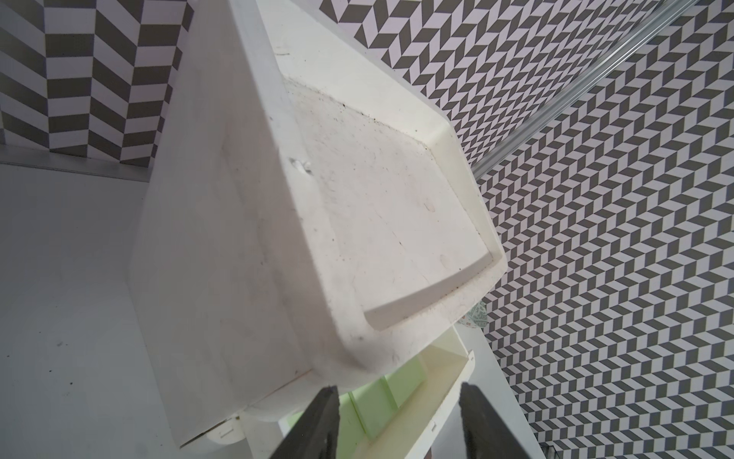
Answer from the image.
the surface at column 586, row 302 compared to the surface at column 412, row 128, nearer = The surface at column 412, row 128.
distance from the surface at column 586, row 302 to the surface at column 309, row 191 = 76.4 centimetres.
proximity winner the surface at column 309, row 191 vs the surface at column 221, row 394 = The surface at column 309, row 191.
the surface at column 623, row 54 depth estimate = 58.3 centimetres.
